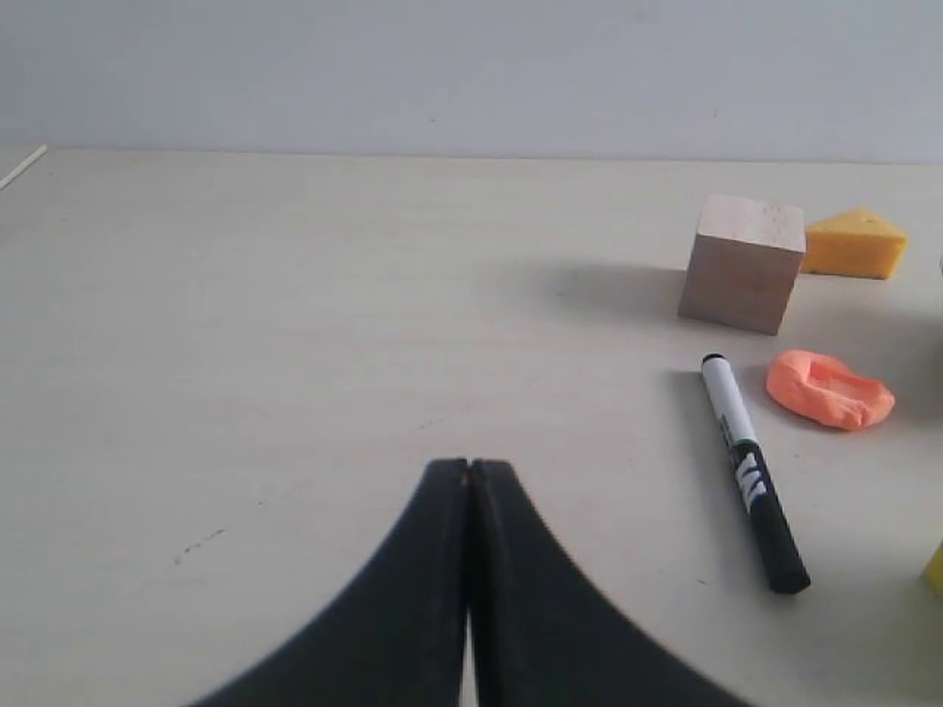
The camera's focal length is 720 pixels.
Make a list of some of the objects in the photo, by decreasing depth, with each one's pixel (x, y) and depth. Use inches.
yellow object: [861, 242], 19.6 in
brown cube block: [747, 255], 16.9 in
pink rubbery object: [817, 386], 15.5 in
yellow object: [933, 573], 12.2 in
black and white marker: [786, 573], 11.7 in

